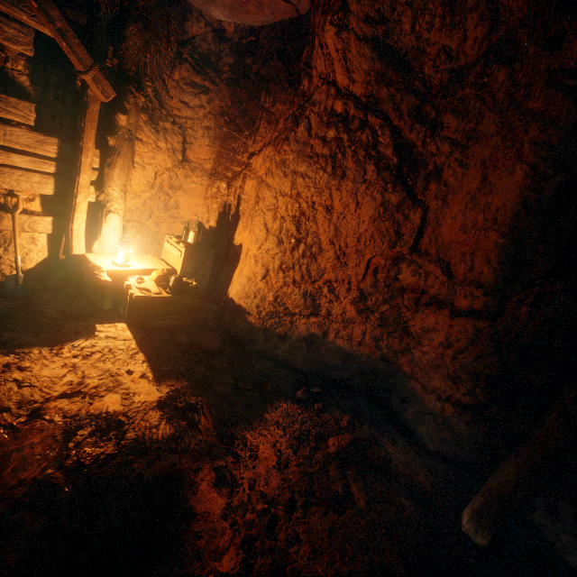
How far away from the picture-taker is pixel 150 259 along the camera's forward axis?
479cm

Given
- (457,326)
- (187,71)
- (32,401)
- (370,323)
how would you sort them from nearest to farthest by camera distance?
1. (32,401)
2. (457,326)
3. (370,323)
4. (187,71)

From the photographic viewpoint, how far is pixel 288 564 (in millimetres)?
2133

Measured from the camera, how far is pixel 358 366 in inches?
160

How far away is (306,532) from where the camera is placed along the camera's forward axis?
7.73 feet

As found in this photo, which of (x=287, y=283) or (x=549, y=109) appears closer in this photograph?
(x=549, y=109)

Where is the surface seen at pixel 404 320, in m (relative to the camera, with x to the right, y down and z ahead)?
(1.49, 0.41, 3.71)

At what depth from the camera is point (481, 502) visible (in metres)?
2.71

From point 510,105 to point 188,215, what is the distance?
514cm

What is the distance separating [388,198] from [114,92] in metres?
3.62

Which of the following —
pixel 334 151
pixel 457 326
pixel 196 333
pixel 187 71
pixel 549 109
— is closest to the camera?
pixel 549 109

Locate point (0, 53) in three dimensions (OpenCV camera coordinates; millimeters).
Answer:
(-3243, -2644, 3248)

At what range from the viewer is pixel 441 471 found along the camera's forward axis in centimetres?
339

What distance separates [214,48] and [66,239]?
4.01 m

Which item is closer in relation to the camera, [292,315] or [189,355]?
[189,355]

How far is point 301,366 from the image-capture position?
4.35 meters

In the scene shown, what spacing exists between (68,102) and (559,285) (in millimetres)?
5907

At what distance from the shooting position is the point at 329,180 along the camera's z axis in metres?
3.74

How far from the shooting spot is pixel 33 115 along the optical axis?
3410 millimetres

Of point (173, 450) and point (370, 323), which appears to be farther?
point (370, 323)

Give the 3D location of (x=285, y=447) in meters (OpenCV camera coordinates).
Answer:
(-0.03, 1.70, 3.09)

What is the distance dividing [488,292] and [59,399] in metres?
4.16

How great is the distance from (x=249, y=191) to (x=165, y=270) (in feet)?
6.28
